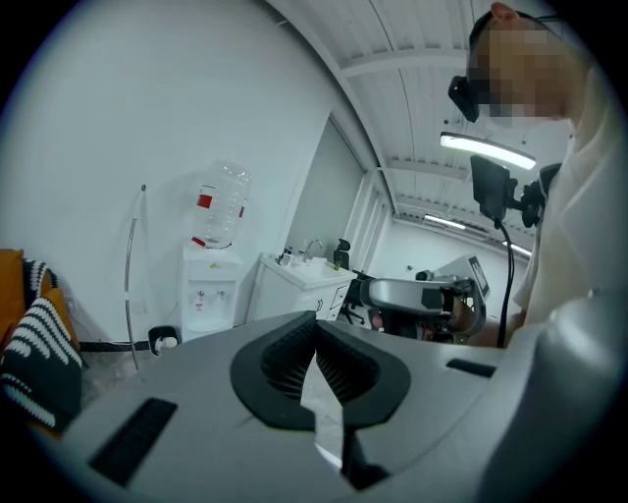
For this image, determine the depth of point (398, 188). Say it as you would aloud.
Three hundred fifty-three centimetres.
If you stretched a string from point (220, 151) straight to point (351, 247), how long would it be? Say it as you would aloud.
Two hundred fifty centimetres.
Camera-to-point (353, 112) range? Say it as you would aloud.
One hundred fifty-five centimetres.
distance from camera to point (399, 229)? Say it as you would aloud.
Five hundred six centimetres.
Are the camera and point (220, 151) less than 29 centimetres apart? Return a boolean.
False
